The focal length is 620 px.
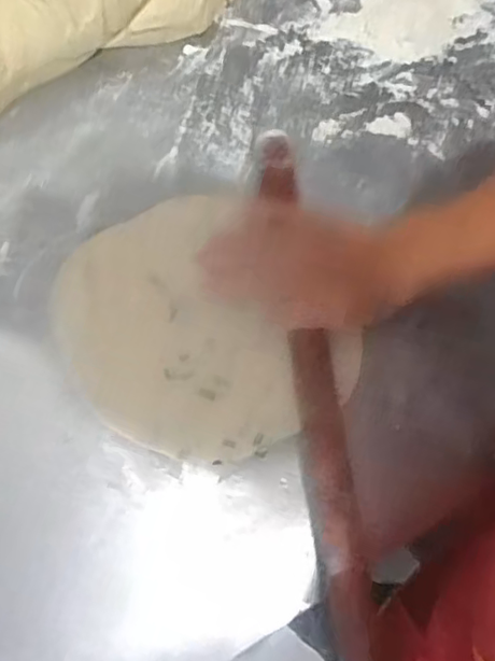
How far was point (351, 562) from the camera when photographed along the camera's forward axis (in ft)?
1.46

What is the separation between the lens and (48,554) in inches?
17.96

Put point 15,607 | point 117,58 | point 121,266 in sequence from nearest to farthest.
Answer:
point 15,607
point 121,266
point 117,58

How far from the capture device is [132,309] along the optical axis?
499 millimetres

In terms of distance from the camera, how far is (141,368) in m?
0.49

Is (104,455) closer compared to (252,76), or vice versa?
(104,455)

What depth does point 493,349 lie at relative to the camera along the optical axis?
0.51 metres

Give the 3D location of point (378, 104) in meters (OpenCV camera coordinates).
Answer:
(0.118, -0.209, 0.578)

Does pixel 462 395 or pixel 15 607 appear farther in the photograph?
pixel 462 395

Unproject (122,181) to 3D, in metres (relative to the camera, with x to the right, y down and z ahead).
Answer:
(-0.110, -0.130, 0.524)

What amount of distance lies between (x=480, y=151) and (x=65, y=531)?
468 mm

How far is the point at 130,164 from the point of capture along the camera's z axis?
20.79 inches

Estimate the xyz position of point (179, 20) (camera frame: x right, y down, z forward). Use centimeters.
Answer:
(-6.3, -28.2, 54.1)

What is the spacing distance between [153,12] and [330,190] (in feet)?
0.74

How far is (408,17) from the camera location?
23.57 inches

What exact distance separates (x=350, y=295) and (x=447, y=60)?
27.1 cm

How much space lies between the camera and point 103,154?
525 mm

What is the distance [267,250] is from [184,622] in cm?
27.6

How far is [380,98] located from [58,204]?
31.1 centimetres

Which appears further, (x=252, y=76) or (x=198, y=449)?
(x=252, y=76)

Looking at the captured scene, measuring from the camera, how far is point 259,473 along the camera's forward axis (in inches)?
19.07

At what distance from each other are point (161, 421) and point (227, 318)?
96 mm

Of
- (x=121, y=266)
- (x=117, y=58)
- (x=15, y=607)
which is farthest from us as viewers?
(x=117, y=58)
